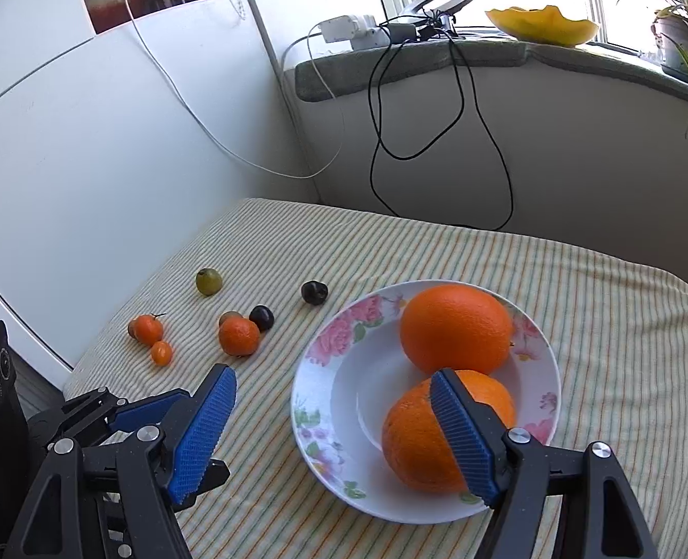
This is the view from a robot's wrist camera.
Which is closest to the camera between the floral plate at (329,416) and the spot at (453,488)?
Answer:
The spot at (453,488).
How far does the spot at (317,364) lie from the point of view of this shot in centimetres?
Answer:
It's about 22.3 cm away.
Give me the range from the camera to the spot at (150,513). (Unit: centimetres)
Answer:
That's 4.1 cm.
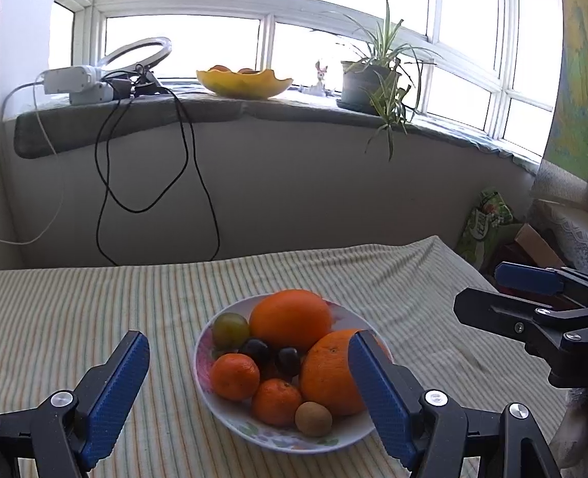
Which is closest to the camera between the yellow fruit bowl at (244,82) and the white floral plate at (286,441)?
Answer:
The white floral plate.
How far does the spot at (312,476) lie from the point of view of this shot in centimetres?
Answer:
It's about 18.9 cm away.
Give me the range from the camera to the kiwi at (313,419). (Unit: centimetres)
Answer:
That's 20.0 cm.
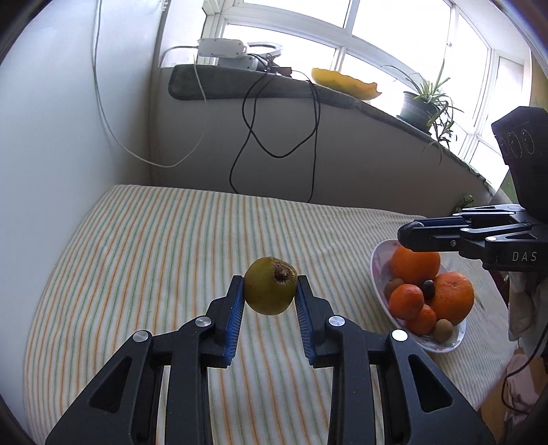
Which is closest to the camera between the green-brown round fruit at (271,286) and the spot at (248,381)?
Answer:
The green-brown round fruit at (271,286).
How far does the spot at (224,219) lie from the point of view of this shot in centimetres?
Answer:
It's about 27.0 cm away.
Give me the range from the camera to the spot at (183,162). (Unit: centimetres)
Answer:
That's 45.1 cm.
